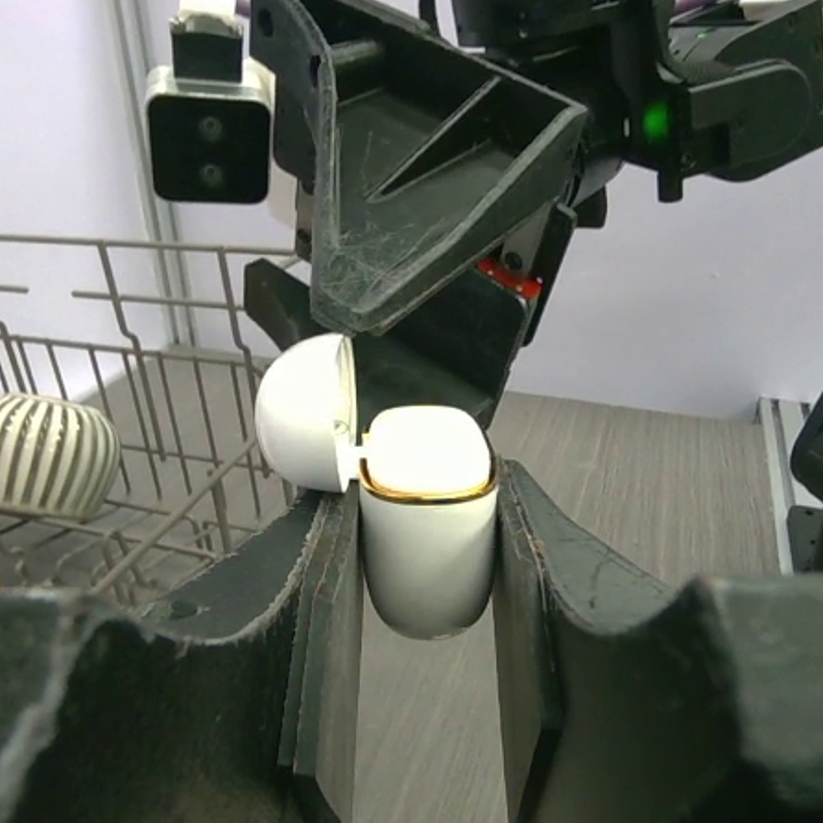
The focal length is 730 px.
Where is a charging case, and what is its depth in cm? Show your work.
Pixel: (421, 464)
Endpoints: (300, 343), (488, 601)
Span in pixels = √((488 - 300)² + (601 - 343)²) = 319 px
Physical span ≈ 5.2 cm
Distance = focal length · physical span / span in pixels = 730 · 5.2 / 319 = 11.9 cm
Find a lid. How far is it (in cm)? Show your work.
Pixel: (307, 399)
Endpoints: (306, 340), (306, 488)
Span in pixels = 488 - 340 = 148 px
Physical span ≈ 2.4 cm
Distance = focal length · physical span / span in pixels = 730 · 2.4 / 148 = 11.8 cm
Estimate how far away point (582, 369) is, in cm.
80.6
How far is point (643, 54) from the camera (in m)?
0.261
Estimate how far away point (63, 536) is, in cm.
51.4
